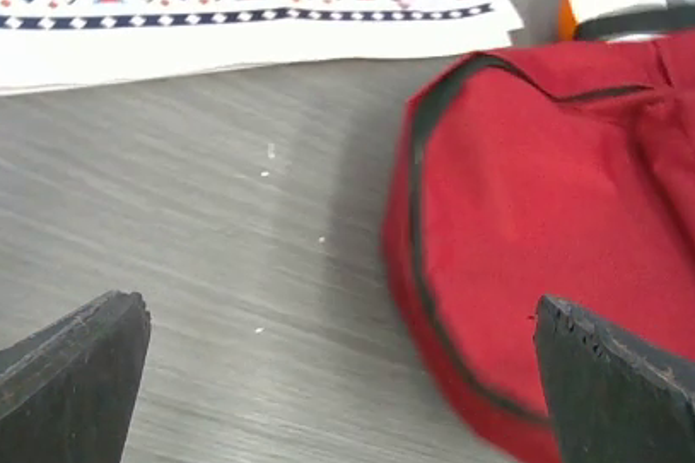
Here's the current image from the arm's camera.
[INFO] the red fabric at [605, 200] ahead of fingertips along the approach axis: 0.206 metres
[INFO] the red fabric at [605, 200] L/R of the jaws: right
